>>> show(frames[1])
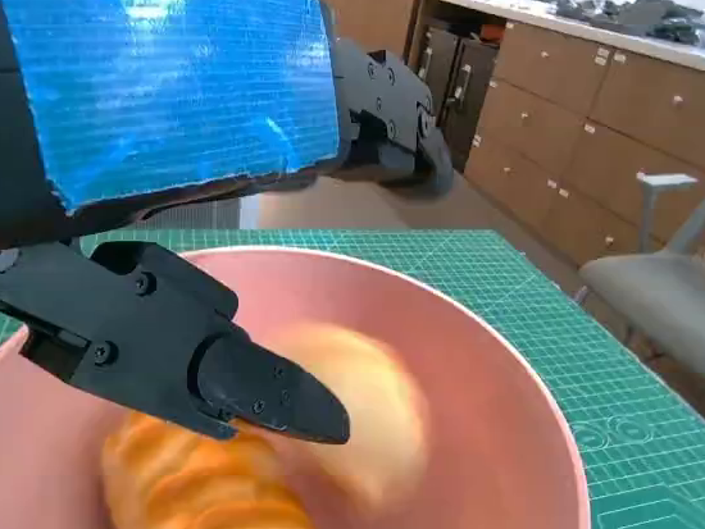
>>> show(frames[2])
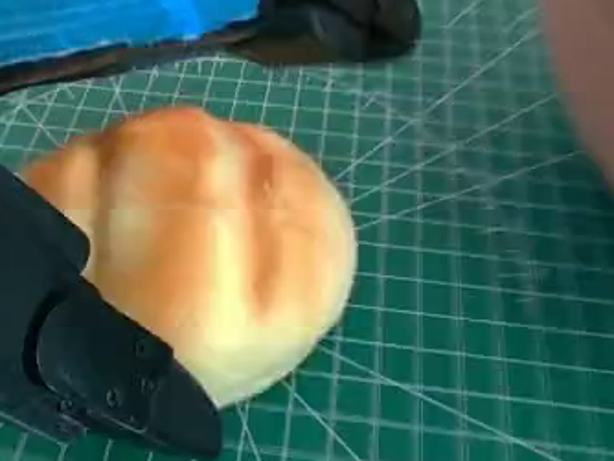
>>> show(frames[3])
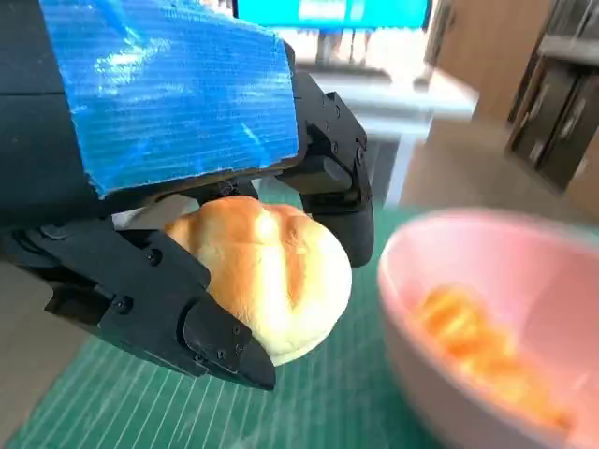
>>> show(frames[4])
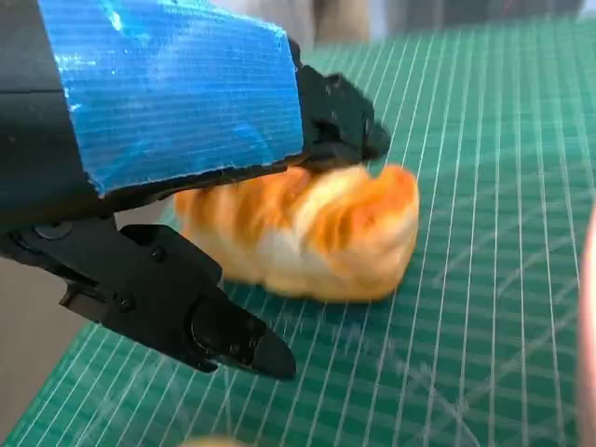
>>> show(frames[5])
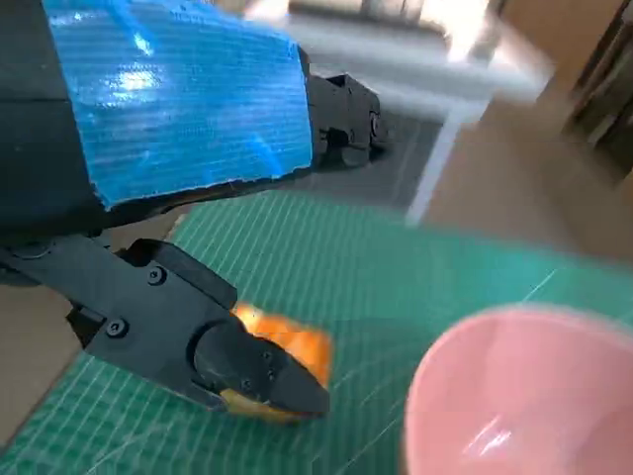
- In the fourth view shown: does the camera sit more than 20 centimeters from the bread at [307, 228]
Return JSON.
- {"result": false}
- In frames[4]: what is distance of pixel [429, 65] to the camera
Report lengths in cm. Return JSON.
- {"result_cm": 26.7}
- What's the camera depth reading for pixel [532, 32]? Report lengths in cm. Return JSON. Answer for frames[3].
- {"result_cm": 284.0}
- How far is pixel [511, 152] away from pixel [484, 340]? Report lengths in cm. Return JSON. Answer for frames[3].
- {"result_cm": 310.4}
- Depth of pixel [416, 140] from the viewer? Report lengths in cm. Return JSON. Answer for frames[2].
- {"result_cm": 21.9}
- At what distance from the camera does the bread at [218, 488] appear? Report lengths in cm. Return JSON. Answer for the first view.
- {"result_cm": 17.3}
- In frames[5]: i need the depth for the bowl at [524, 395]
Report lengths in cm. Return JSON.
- {"result_cm": 23.8}
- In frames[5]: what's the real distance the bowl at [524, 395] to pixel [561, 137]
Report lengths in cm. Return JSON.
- {"result_cm": 253.7}
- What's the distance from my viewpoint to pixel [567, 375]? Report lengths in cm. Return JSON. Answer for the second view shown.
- {"result_cm": 17.9}
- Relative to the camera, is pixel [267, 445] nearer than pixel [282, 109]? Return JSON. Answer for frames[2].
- {"result": true}
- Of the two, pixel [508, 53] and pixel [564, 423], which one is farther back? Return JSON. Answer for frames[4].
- {"result": "pixel [508, 53]"}
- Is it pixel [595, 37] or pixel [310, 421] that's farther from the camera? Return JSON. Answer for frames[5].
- {"result": "pixel [595, 37]"}
